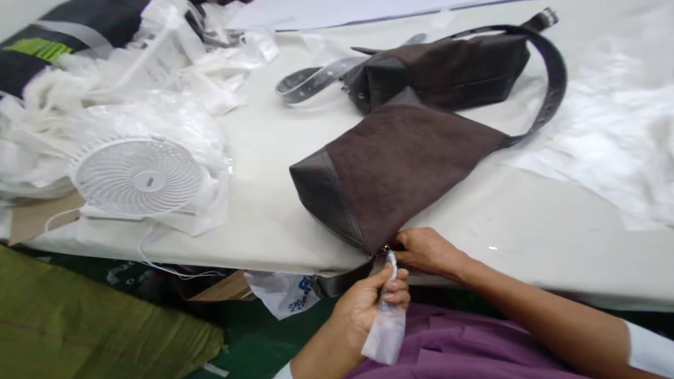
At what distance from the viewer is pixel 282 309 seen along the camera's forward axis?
92.6 cm

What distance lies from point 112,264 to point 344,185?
1.830 metres

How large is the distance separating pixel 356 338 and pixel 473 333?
0.124 meters

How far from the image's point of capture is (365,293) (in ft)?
0.946

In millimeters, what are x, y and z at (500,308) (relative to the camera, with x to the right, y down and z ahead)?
(169, 162, 250)

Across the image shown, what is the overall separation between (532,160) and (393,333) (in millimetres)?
419

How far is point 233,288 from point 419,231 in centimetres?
94.1

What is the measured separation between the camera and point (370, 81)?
0.540 metres

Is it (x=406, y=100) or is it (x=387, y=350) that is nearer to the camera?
(x=387, y=350)

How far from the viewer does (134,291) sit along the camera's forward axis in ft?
4.659

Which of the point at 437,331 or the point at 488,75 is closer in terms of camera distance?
the point at 437,331

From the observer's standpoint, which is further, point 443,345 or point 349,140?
point 349,140

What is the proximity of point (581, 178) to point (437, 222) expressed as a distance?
23.1 centimetres

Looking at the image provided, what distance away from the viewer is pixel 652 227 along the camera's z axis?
1.144ft

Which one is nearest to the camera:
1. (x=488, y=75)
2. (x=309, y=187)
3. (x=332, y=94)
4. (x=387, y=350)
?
(x=387, y=350)

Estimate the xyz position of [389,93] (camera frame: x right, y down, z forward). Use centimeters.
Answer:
(10.2, -23.9, 55.2)

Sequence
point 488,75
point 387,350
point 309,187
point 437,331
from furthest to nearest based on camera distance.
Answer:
1. point 488,75
2. point 309,187
3. point 437,331
4. point 387,350

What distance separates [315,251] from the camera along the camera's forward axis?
1.386ft

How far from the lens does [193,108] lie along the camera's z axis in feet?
1.934

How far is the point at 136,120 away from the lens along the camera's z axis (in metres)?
0.534

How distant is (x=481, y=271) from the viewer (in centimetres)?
26.7

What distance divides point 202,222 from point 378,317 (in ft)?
1.303

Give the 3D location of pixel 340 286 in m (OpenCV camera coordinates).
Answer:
(0.004, 0.182, 0.351)
